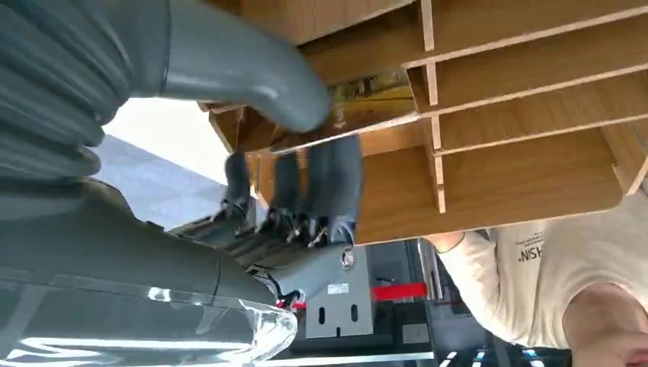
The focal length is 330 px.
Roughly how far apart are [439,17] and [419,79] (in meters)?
0.026

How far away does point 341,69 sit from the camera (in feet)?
0.450

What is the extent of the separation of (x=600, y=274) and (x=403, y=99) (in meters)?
0.640

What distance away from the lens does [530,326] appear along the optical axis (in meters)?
0.595

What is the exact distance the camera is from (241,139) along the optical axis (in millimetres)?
171

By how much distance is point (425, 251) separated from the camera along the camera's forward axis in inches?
48.94

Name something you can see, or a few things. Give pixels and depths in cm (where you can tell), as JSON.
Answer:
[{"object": "yellowish card", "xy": [375, 94], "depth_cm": 12.4}, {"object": "box", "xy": [519, 177]}]

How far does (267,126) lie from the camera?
0.558 ft

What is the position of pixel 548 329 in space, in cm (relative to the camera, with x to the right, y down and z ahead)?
(39.5, 25.5, 57.8)

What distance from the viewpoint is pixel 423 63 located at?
0.427 ft

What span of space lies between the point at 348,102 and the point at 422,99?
0.041 meters

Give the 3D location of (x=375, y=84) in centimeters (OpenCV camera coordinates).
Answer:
(2.0, -3.9, 12.7)

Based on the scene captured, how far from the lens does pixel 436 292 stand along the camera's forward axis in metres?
1.142

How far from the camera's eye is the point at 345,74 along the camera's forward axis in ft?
0.444
